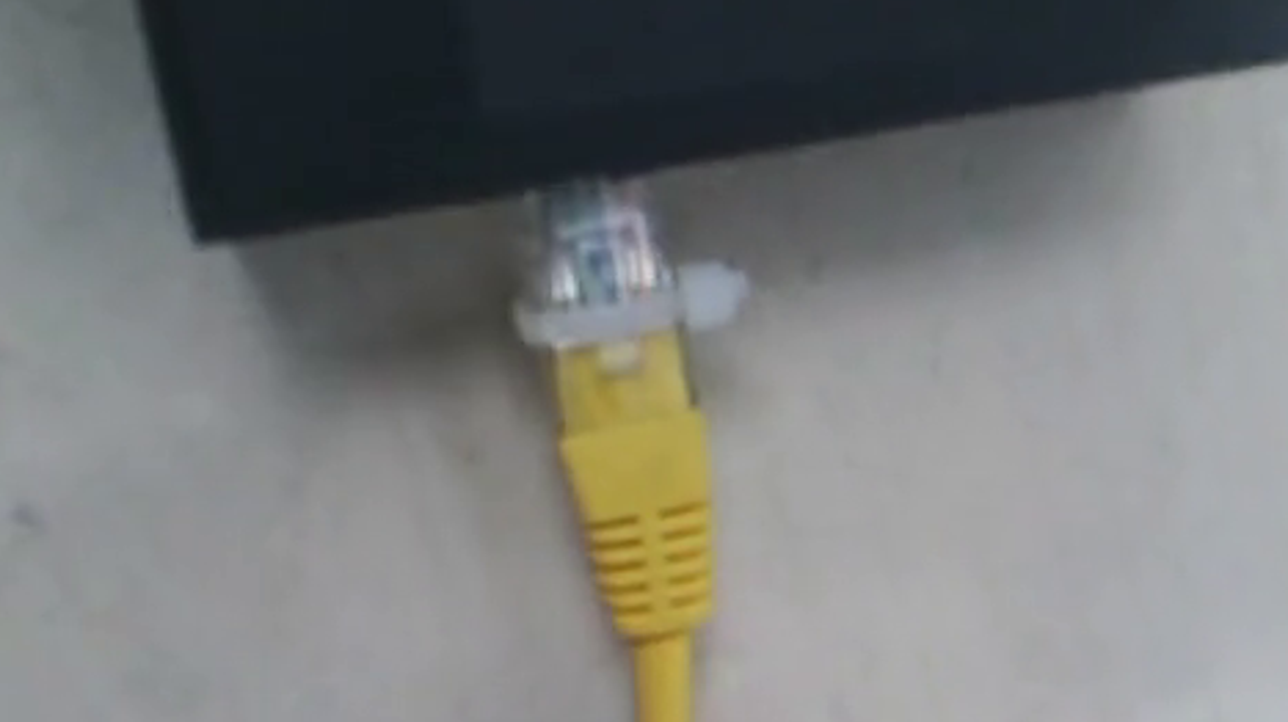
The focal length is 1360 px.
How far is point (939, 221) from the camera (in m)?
0.122
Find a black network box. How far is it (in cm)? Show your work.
Position in the image: (365, 59)
Edges: (158, 68), (1239, 68)
Span in pixels = 1239 - 158 = 1081 px
Actual span ≈ 7.5 cm
Distance = focal length * actual span / span in pixels = 1360 * 7.5 / 1081 = 9.4 cm
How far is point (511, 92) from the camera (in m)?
0.089
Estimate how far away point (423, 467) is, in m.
0.116
